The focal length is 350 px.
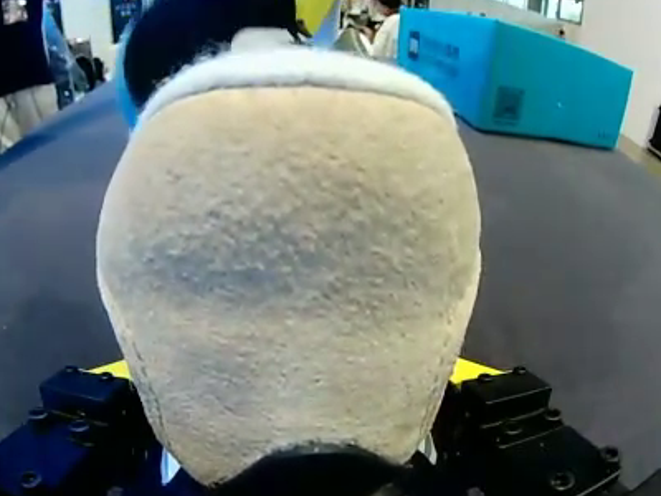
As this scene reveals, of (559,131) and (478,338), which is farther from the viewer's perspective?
(559,131)

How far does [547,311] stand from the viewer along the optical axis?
167 mm

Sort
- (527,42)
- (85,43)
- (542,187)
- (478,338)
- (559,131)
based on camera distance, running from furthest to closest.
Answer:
(85,43) → (559,131) → (527,42) → (542,187) → (478,338)

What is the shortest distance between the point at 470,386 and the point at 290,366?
49 mm

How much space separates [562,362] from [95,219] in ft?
0.991

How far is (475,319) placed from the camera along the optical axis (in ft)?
0.535

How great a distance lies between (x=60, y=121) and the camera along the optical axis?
39.0 cm

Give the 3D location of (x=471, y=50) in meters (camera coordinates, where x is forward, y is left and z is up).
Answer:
(0.361, -0.184, 0.242)

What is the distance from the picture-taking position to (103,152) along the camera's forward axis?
0.964 feet

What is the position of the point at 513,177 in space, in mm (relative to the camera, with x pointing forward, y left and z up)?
(293, -174, 63)

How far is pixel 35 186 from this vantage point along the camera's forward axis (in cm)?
24.0

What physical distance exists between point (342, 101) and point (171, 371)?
2.01 inches

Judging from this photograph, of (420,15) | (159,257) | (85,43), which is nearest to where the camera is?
(159,257)

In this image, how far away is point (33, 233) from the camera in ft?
0.613

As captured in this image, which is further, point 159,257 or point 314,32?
point 314,32

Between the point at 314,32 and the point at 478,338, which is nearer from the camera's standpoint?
the point at 314,32

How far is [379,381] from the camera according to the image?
0.056 metres

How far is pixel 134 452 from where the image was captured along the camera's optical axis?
0.067 m

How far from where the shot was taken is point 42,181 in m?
0.247

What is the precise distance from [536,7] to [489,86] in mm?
6224

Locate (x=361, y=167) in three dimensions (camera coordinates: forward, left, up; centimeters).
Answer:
(4.7, -0.4, 1.1)

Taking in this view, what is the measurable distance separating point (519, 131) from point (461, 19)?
166mm

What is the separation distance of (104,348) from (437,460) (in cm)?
14.3
